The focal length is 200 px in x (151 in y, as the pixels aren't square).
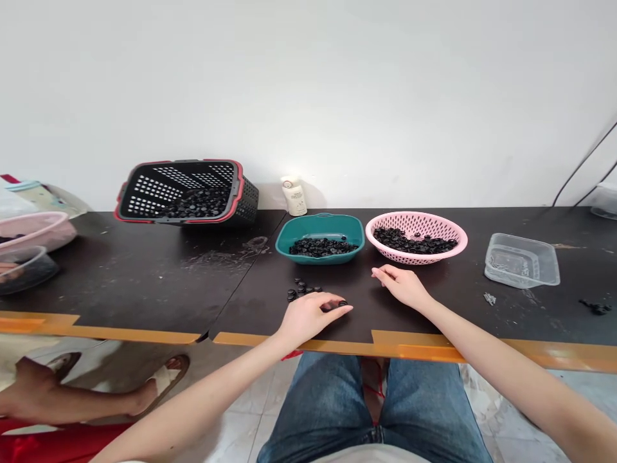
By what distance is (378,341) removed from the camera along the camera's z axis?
1.099ft

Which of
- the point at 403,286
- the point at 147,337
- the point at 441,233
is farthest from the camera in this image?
the point at 441,233

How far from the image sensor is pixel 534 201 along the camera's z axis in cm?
59.8

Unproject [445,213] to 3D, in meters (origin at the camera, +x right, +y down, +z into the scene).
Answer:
(0.503, -0.088, 0.689)

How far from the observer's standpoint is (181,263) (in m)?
0.607

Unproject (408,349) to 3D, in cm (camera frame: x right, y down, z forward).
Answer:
(16.3, 25.7, 31.3)

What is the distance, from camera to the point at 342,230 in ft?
1.918

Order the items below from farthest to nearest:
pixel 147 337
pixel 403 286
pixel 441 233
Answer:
pixel 441 233, pixel 147 337, pixel 403 286

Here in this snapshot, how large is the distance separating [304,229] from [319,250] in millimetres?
114

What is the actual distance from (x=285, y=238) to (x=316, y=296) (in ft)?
0.780

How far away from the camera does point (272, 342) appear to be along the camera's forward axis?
0.319m

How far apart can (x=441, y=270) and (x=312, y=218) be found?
0.378 meters

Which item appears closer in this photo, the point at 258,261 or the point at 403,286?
the point at 403,286

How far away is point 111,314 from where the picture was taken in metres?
0.482

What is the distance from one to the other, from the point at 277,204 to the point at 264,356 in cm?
60.8

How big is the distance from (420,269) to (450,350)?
21.3cm

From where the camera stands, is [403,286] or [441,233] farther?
[441,233]

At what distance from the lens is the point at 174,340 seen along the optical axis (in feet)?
1.336

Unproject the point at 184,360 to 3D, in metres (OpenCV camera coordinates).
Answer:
(-0.571, 0.803, 1.031)

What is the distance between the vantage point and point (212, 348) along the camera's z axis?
1097 mm

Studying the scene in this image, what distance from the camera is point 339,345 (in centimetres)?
34.3

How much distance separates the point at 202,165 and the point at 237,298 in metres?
0.503

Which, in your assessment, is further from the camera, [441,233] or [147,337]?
[441,233]
